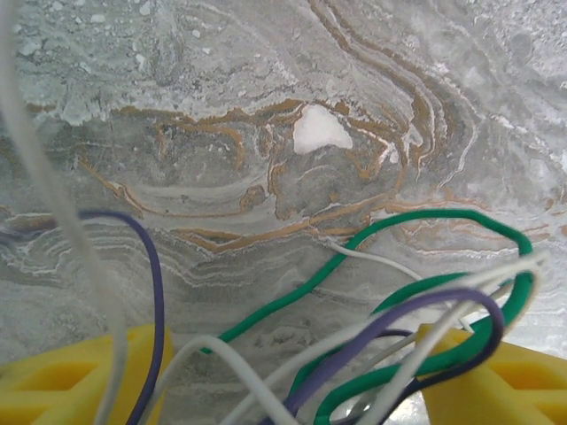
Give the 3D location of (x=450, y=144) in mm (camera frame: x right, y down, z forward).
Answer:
(62, -26, 132)

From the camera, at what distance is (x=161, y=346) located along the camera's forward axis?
8.9cm

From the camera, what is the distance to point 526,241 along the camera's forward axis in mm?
133

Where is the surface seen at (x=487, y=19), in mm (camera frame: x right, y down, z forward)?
(82, -80, 141)

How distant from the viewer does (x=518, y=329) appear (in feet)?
0.420

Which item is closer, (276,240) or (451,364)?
(451,364)

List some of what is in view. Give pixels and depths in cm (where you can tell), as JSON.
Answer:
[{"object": "green cable", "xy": [425, 217]}, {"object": "cables", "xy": [374, 328]}, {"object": "white cable", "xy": [69, 219]}, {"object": "dark purple strand", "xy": [155, 292]}, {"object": "marble counter", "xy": [221, 133], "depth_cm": 11.6}]

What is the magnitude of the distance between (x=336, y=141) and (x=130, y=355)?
0.090 meters

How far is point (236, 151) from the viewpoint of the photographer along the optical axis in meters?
0.117

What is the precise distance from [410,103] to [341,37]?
0.117 ft

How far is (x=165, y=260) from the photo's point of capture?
10.9 cm

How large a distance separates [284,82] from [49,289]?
100 mm

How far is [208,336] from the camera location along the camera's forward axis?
0.351 ft

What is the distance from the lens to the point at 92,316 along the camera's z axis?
0.103 metres

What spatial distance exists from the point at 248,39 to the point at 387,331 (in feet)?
0.368

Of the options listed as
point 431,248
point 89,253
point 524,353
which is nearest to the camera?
point 524,353

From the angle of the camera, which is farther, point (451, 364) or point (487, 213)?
point (487, 213)

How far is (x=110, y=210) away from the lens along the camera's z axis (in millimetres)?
108
